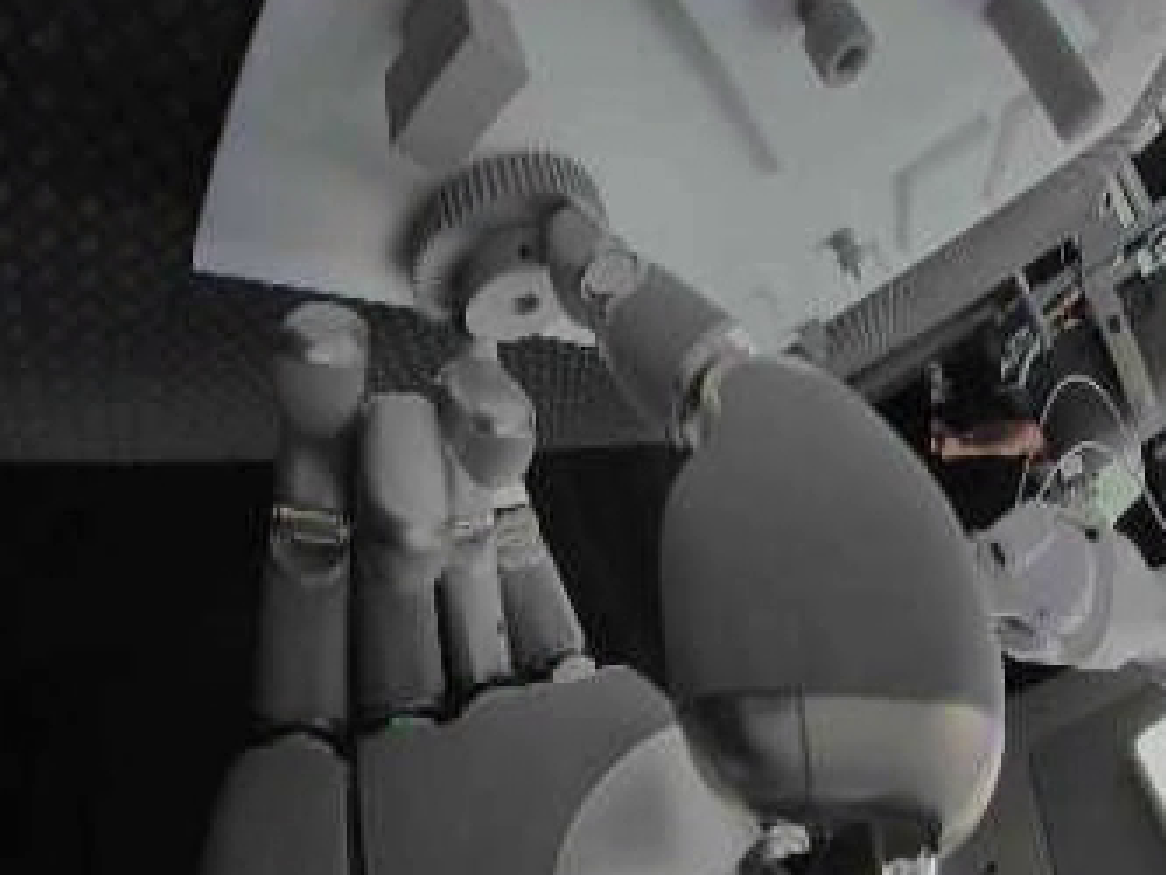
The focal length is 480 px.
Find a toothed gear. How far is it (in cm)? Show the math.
Location: (512, 190)
Edges: (413, 274), (576, 164)
Apparent span = √((576 - 413)² + (274 - 164)²) = 197 px
True span ≈ 5.2 cm
Distance from the camera = focal length × true span / apparent span = 480 × 5.2 / 197 = 12.7 cm
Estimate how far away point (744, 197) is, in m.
0.169
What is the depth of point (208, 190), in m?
0.087
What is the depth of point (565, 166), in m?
0.124
